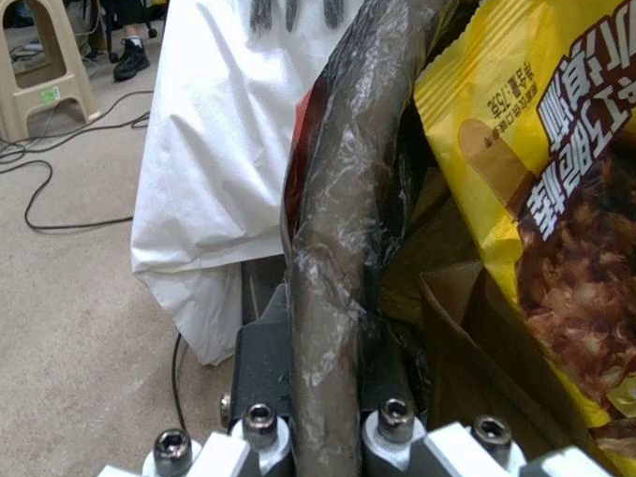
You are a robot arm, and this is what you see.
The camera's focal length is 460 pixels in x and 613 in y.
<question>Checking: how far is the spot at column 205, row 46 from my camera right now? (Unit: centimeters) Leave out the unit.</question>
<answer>41.7</answer>
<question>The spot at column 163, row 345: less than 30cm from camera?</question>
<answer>nope</answer>
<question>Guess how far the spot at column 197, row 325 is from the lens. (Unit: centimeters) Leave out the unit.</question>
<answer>49.2</answer>
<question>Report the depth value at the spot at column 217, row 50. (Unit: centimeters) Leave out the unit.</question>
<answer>41.6</answer>
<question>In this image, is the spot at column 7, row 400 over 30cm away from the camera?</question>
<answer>yep</answer>
